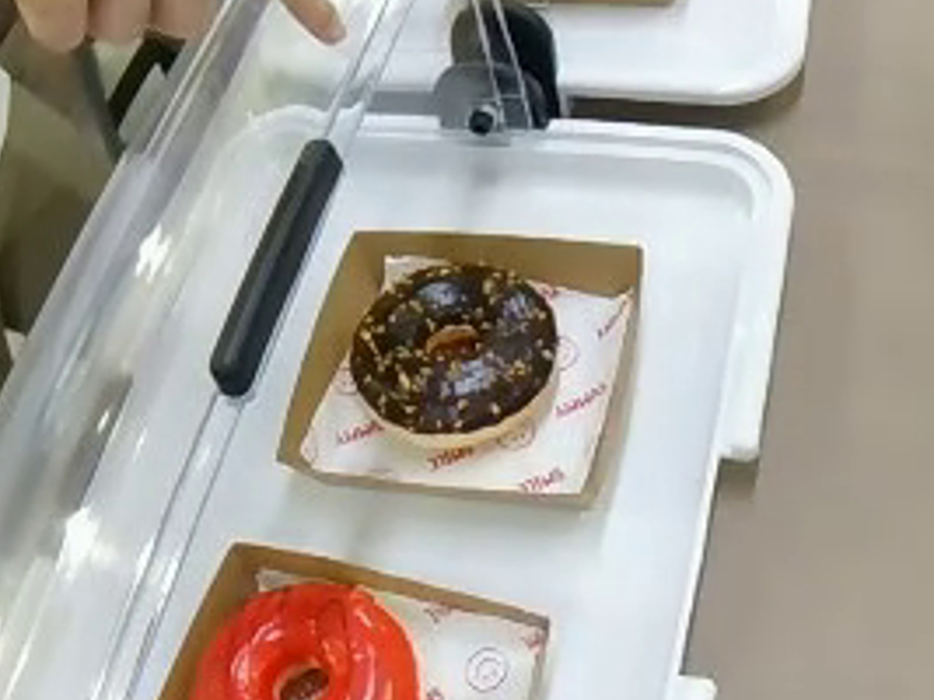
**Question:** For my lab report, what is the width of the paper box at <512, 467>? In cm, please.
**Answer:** roughly 14.7 cm

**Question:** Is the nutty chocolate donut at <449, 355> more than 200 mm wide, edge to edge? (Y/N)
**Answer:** N

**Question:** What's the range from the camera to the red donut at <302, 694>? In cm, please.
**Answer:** About 48.1 cm from the camera.

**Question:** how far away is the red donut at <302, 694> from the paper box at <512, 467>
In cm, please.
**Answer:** About 13.7 cm.

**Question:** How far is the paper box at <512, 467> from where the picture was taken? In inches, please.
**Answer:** Maybe 21.7 in.

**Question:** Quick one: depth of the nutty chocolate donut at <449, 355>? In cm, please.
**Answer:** The camera is 55.0 cm from the nutty chocolate donut at <449, 355>.

